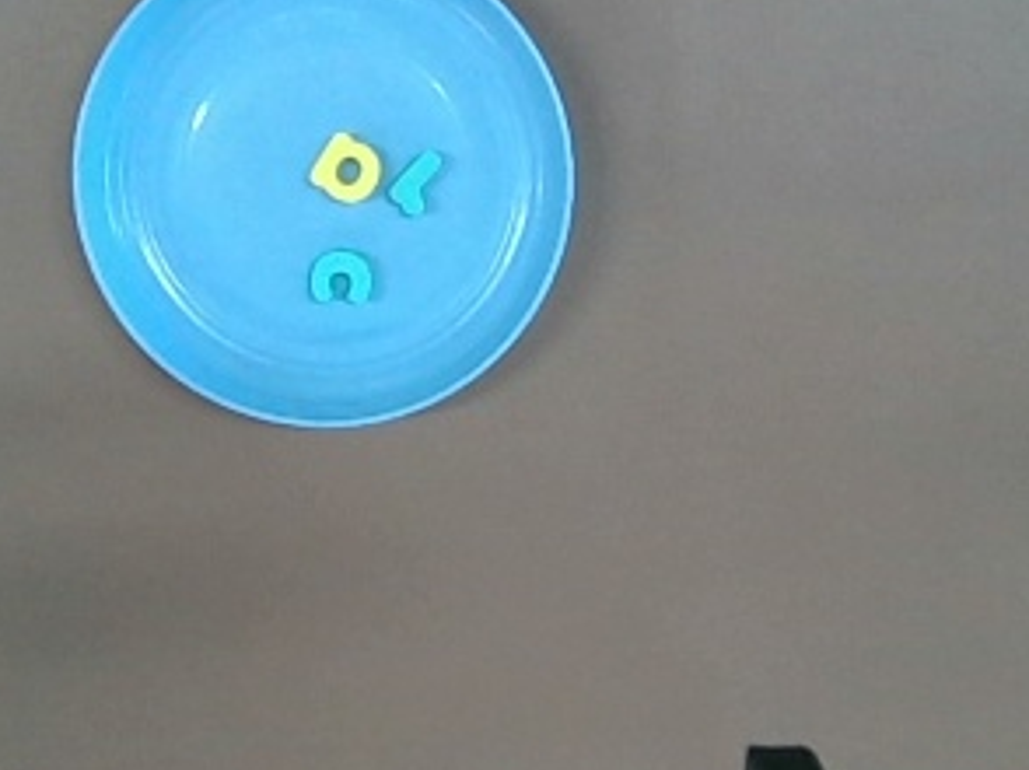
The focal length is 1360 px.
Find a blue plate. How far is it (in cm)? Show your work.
Pixel: (337, 54)
Opposite edges: (75, 176), (572, 176)
Apparent size = 572 − 75 = 497 px
Real size ≈ 19.7 cm
Depth = focal length × real size / apparent size = 1360 × 19.7 / 497 = 53.9 cm
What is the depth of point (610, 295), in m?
0.562
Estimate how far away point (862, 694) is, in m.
0.581
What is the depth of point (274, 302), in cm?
55.9
